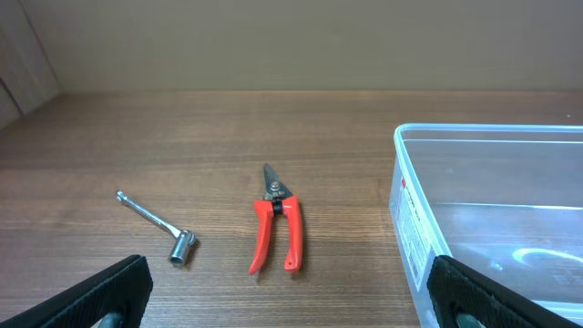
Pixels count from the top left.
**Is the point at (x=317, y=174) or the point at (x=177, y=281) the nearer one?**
the point at (x=177, y=281)

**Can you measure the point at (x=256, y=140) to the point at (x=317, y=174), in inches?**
4.9in

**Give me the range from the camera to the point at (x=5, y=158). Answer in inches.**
17.6in

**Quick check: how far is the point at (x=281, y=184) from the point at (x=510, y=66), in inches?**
20.7in

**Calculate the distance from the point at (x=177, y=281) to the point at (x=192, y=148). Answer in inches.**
9.0in

